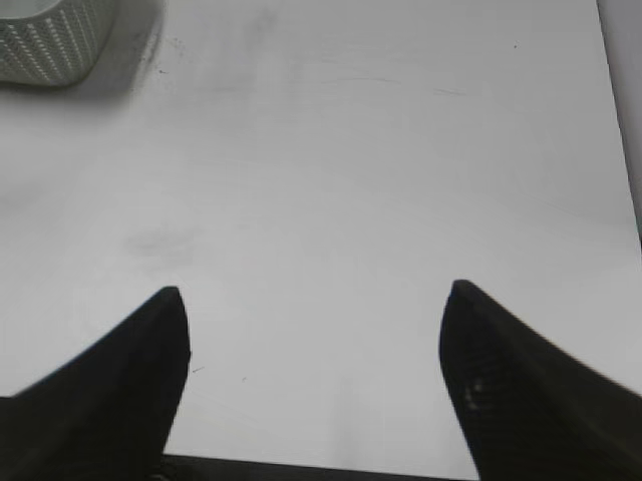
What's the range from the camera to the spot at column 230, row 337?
345 millimeters

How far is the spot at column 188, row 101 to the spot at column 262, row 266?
157 millimeters

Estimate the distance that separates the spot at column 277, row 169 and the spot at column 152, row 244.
111 millimeters

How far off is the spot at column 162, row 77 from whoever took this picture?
418 millimeters

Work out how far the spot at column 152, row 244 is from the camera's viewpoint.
364 millimeters

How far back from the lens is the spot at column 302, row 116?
419 millimeters

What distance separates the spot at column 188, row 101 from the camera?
413 millimeters

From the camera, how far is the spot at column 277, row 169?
398 millimeters

